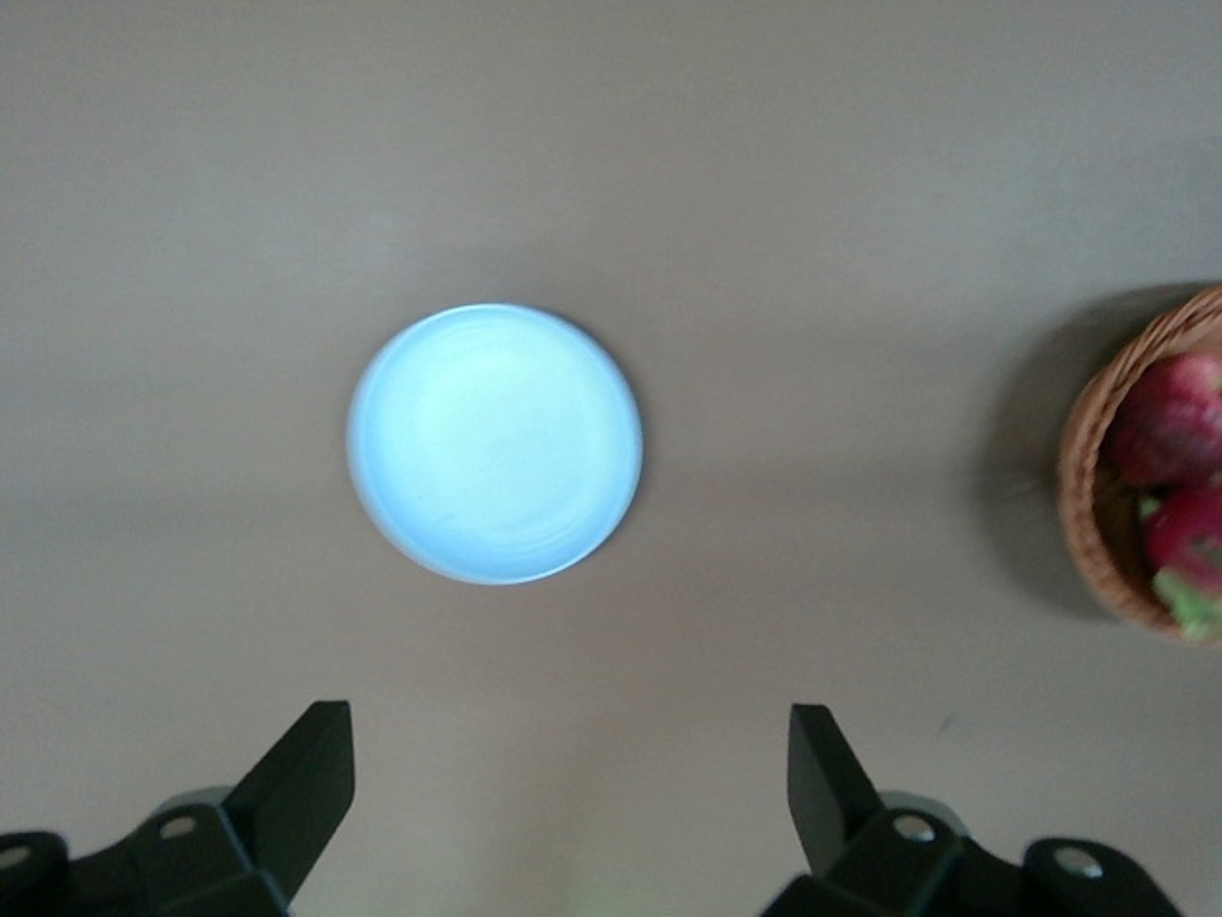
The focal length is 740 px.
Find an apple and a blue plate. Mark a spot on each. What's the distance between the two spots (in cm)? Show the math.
Apple: at (1165, 434), depth ≈ 43.7 cm
Blue plate: at (493, 425), depth ≈ 52.8 cm
Offset in the image plane ≈ 41.5 cm
Depth offset = 52.8 - 43.7 = 9.1 cm
Straight-line distance = √(offset in the image plane² + depth offset²) = √(41.5² + 9.1²) = 42.5 cm
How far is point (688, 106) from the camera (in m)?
0.481
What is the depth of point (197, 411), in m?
0.535
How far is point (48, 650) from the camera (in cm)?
58.2
